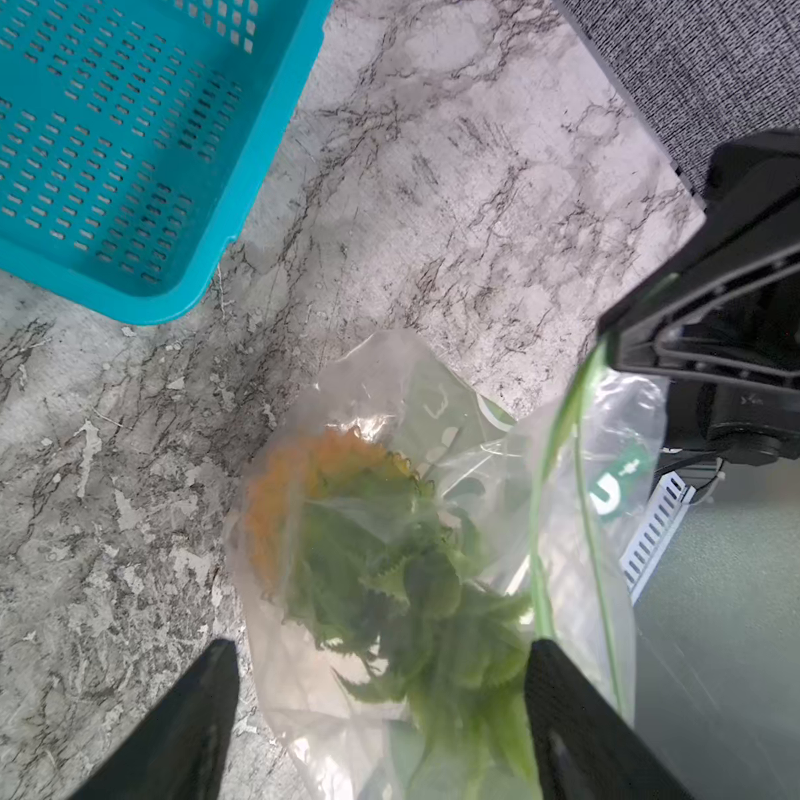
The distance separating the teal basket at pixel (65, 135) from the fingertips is 37 cm.
